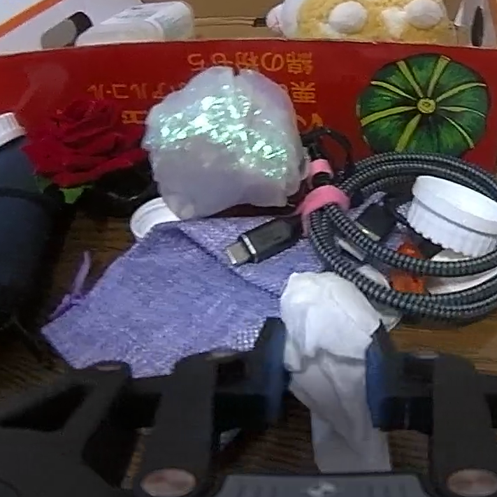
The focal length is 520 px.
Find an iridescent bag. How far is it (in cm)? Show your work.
Pixel: (225, 143)
Edge pixels: (146, 151), (298, 129)
Apparent size = sqrt((298 - 146)^2 + (151 - 129)^2) = 154 px
Actual size ≈ 5.7 cm
Distance from the camera = focal length * actual size / apparent size = 520 * 5.7 / 154 = 19.2 cm
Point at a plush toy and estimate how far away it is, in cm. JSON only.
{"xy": [363, 13], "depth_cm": 30.3}
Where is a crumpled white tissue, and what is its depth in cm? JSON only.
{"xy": [330, 318], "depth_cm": 12.2}
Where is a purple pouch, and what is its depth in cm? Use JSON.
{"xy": [175, 296], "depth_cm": 19.0}
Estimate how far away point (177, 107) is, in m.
0.189
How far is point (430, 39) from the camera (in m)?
0.321
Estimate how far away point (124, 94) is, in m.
0.249
